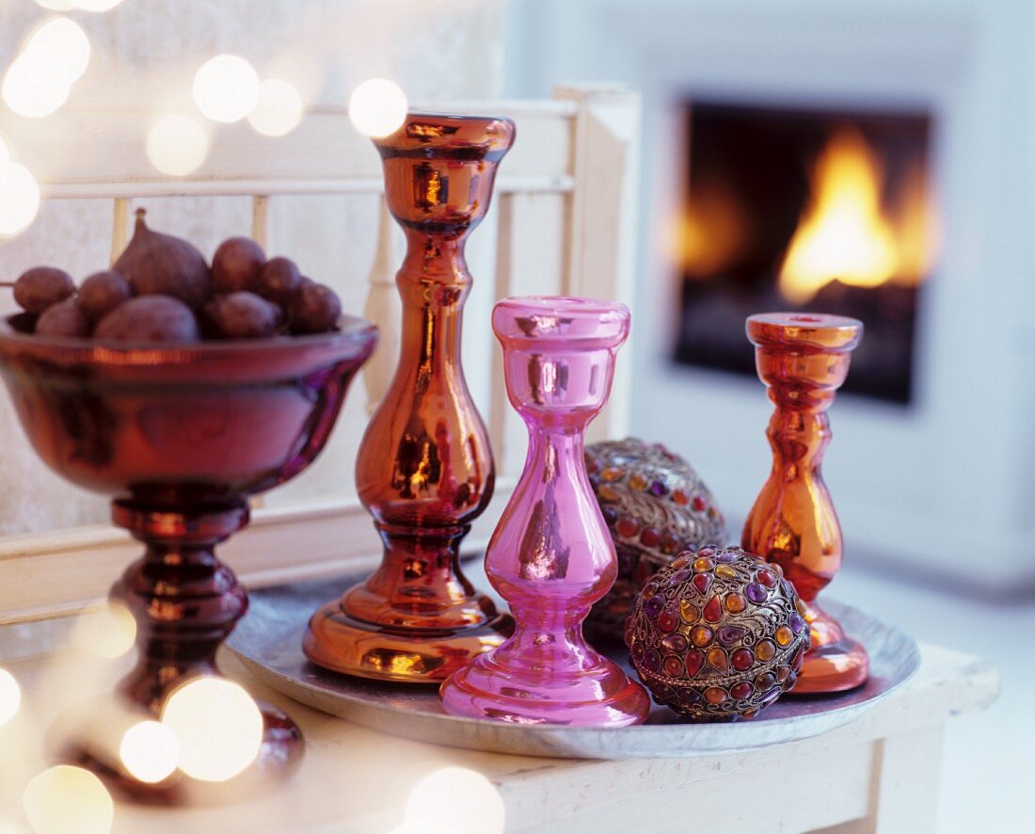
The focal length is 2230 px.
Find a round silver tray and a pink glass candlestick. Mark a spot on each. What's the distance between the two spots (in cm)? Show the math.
Round silver tray: pixel (641, 741), depth ≈ 100.9 cm
Pink glass candlestick: pixel (552, 527), depth ≈ 104.1 cm
Gap in the image plane ≈ 10.3 cm
Depth gap = 104.1 - 100.9 = 3.2 cm
Distance = sqrt(gap in the image plane^2 + depth gap^2) = sqrt(10.3^2 + 3.2^2) = 10.8 cm
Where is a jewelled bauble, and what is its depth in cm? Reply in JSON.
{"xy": [645, 518], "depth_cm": 112.3}
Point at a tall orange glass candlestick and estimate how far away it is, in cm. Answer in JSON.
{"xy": [424, 429], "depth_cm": 108.8}
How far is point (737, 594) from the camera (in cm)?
102.4
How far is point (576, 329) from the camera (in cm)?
100.8
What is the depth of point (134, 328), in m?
0.912
